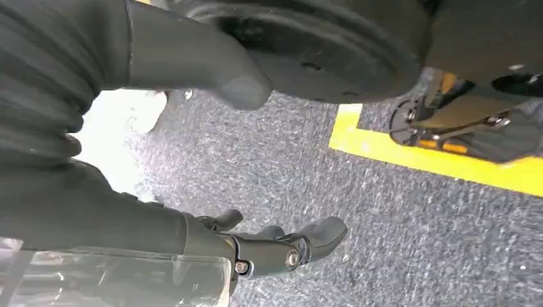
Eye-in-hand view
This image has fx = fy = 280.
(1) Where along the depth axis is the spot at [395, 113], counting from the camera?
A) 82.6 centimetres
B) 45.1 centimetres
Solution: B
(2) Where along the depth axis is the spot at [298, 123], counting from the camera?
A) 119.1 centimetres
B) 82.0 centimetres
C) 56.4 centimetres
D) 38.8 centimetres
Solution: C
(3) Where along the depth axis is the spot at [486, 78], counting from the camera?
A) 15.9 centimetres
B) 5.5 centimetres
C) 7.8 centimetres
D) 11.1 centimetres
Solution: A
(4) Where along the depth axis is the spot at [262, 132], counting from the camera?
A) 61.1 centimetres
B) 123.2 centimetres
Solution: A
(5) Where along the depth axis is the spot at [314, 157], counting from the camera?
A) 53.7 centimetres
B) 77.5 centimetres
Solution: A
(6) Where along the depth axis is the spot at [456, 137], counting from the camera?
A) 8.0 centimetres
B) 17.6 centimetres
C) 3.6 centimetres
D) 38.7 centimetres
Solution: D
